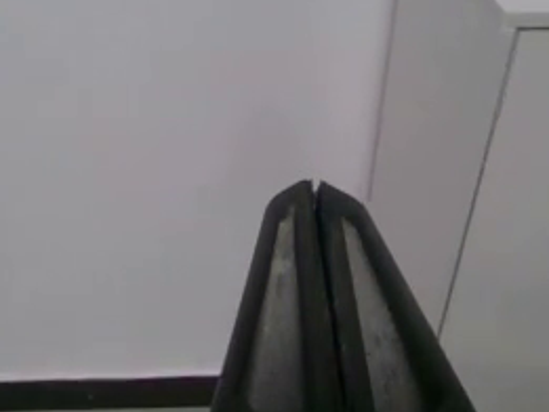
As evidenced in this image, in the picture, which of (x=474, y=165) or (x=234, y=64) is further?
(x=234, y=64)

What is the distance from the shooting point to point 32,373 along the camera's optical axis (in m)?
1.00

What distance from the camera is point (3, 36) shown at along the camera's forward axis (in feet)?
2.24

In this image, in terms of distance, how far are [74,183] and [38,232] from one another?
0.300ft

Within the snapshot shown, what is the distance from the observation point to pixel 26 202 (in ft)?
2.66

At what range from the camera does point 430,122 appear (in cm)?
57.4

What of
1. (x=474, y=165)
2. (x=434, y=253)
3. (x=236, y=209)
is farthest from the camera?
(x=236, y=209)

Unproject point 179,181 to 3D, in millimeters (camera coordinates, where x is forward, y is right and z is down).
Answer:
(805, -111, -27)

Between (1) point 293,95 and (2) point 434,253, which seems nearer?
(2) point 434,253

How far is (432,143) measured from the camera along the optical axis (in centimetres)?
56.9

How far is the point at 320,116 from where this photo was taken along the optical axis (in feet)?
2.50

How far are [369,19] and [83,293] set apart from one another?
1.665 ft

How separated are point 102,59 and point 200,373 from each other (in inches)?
20.11

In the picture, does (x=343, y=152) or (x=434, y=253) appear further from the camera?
(x=343, y=152)

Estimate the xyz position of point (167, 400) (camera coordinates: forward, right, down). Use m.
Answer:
(1.047, -0.166, 0.301)

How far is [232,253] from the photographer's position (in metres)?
0.88

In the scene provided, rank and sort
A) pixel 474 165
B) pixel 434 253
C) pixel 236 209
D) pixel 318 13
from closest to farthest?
pixel 474 165
pixel 434 253
pixel 318 13
pixel 236 209

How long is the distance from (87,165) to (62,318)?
0.27 meters

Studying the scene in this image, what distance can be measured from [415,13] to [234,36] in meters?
0.19

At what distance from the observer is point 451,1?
19.96 inches

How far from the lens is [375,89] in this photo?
0.74 m

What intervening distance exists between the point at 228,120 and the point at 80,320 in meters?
0.38

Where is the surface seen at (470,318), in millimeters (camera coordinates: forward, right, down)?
(561, 159, 92)
